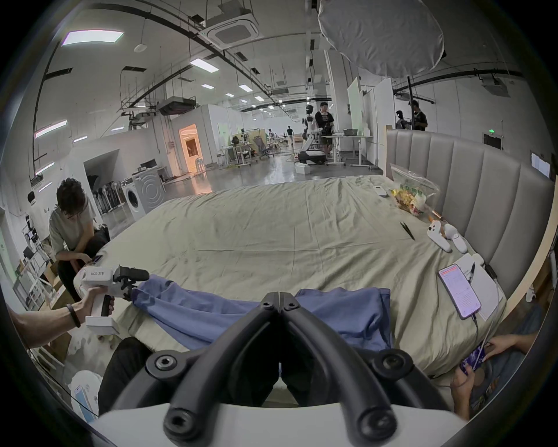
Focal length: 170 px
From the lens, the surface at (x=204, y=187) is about 373.8cm away.
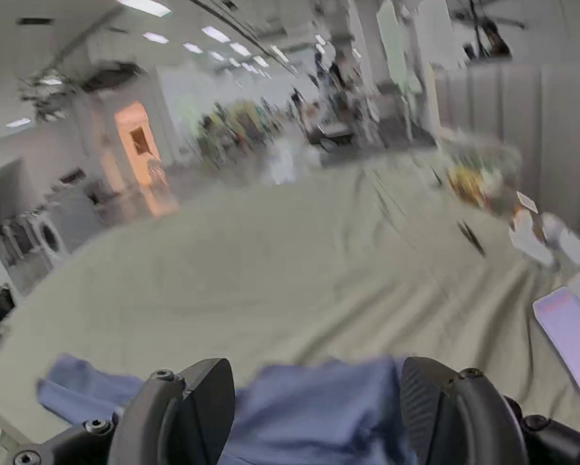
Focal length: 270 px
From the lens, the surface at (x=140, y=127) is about 636.7cm away.
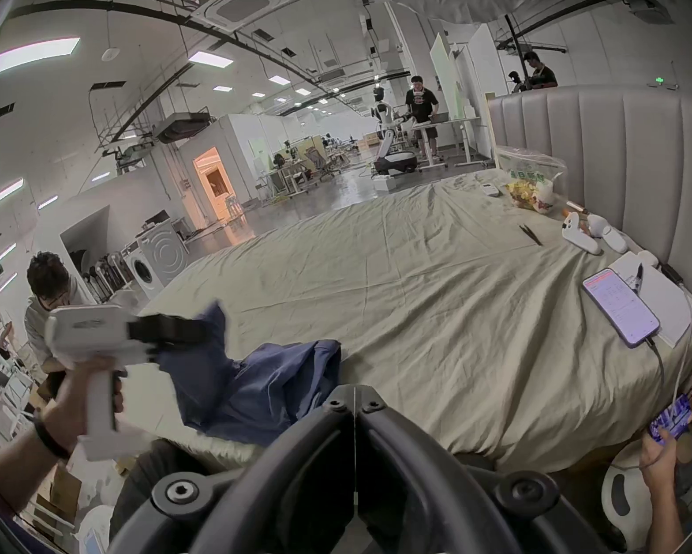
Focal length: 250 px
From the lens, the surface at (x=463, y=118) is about 290.7cm away.
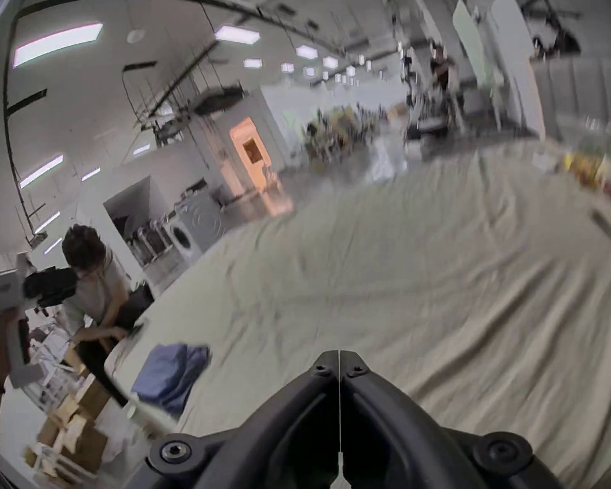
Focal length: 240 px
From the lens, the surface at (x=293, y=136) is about 685.3cm away.
